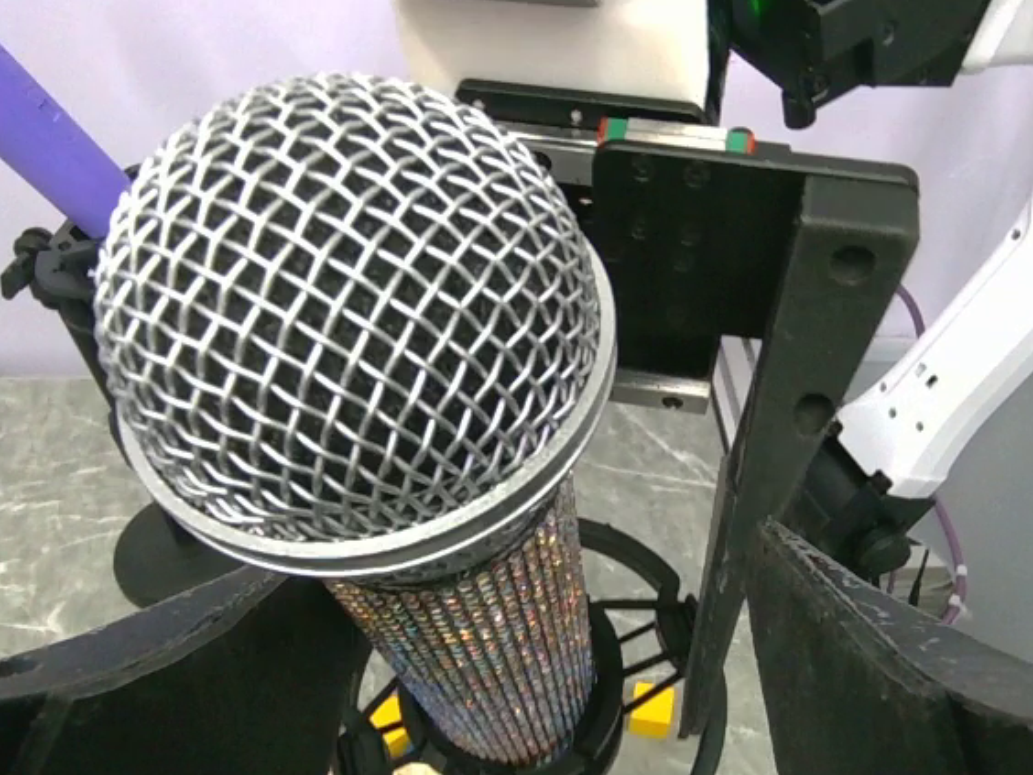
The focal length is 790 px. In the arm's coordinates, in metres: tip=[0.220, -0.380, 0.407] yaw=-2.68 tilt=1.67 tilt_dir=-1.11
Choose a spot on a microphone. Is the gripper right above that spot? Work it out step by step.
Microphone: at (358, 305)
Spot straight below the gripper: below the picture
Error right in the picture ≈ -0.016 m
Error up in the picture ≈ -0.035 m, ignoring height (the point only appears above the landing spot because of the viewpoint)
Picture right, in the arm's axes = (cos(yaw), sin(yaw)) = (cos(-2.68), sin(-2.68)) = (-0.895, -0.445)
Picture up, in the arm's axes = (-sin(yaw), cos(yaw)) = (0.445, -0.895)
Move = error right * picture right + error up * picture up = -0.016 * (-0.895, -0.445) + (-0.035) * (0.445, -0.895) = (-0.001, 0.038) m
Target = tip + move = (0.220, -0.380) + (-0.001, 0.038) = (0.219, -0.342) m
Distance to move = sqrt((-0.001)^2 + 0.038^2) = 0.038 m
Lined up (within 0.02 m)? 0.038 >= 0.02, so no
